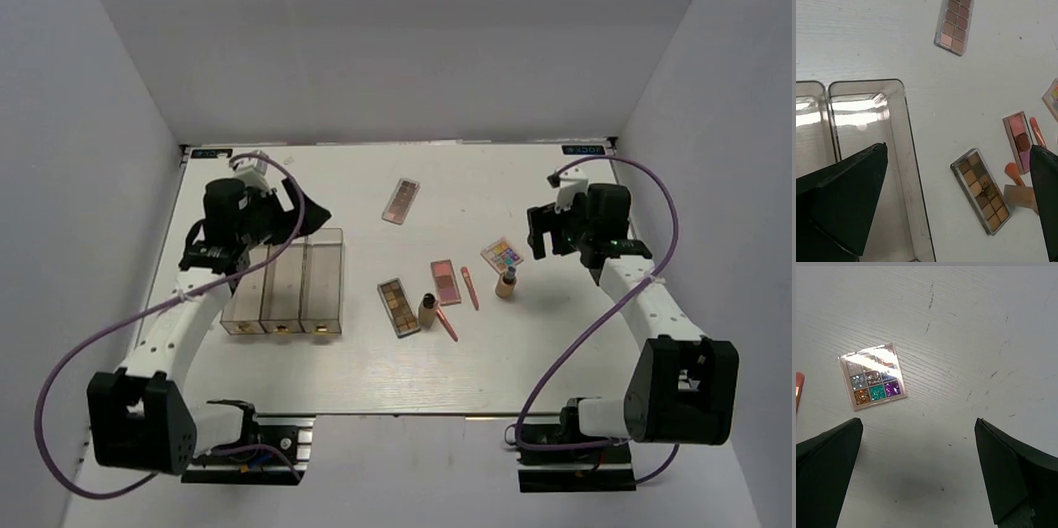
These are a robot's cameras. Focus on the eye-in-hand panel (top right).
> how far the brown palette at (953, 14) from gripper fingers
0.330 m
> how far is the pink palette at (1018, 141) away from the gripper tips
0.323 m
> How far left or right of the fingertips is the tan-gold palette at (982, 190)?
0.029 m right
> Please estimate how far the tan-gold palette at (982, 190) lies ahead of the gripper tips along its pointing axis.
0.089 m
